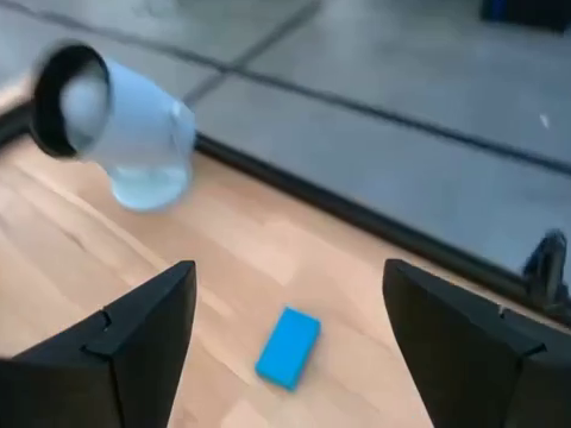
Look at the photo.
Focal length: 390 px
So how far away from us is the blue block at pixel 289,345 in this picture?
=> Around 32.7 cm
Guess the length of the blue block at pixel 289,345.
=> Around 6.3 cm
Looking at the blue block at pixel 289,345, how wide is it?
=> Around 3.5 cm
